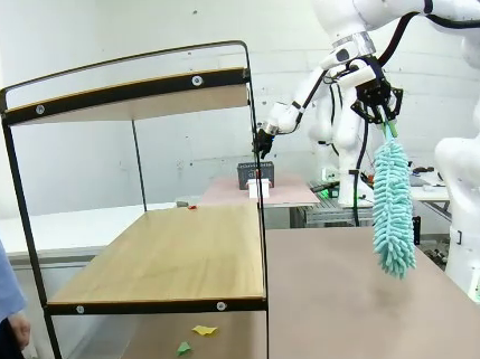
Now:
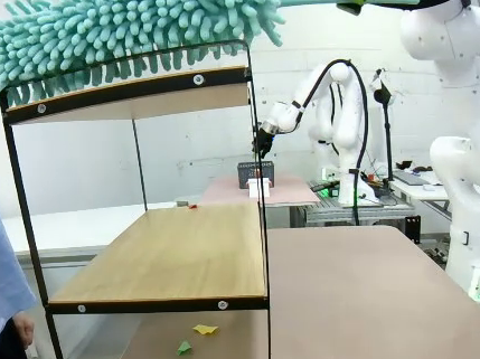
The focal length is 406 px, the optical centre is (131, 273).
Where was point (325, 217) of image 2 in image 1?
[324, 218]
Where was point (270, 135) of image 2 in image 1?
[269, 136]
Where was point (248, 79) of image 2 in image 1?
[247, 81]
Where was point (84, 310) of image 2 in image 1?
[83, 311]
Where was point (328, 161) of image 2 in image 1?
[328, 162]
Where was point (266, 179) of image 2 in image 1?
[266, 180]
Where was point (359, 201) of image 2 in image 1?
[359, 202]
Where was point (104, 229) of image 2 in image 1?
[103, 230]
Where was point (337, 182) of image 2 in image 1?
[337, 183]
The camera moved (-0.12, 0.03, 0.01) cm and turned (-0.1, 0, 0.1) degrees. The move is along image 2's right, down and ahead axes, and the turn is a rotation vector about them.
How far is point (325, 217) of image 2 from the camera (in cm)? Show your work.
Match in image 1: (324, 218)
Lens distortion: too large to triangulate
Depth by eye ≈ 183.6 cm
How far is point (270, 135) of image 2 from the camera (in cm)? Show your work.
Match in image 1: (269, 136)
Lens distortion: too large to triangulate
Depth by eye ≈ 190.7 cm
